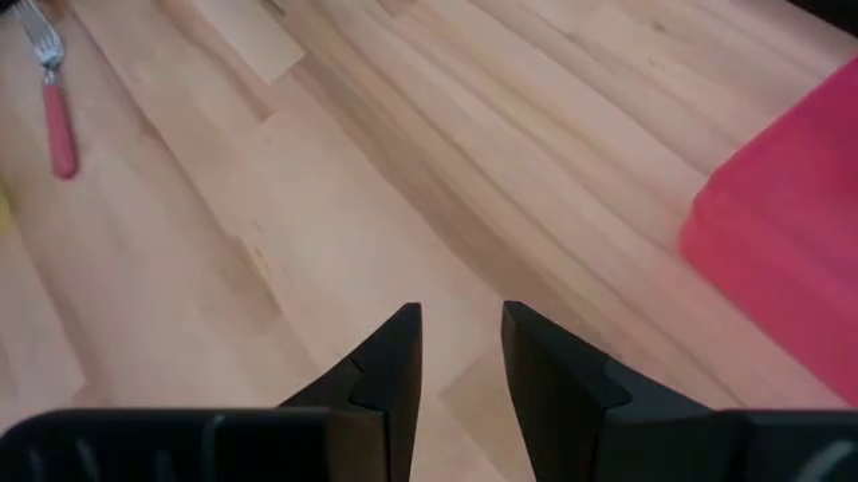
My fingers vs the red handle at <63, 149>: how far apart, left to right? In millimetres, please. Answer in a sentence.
Measured sideways from the fingers, the position of the red handle at <63, 149> is 317 millimetres to the left.
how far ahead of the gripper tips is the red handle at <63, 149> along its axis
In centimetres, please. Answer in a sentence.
Projected onto the approach axis, the distance from the fingertips to the red handle at <63, 149> comes to 27.3 centimetres.
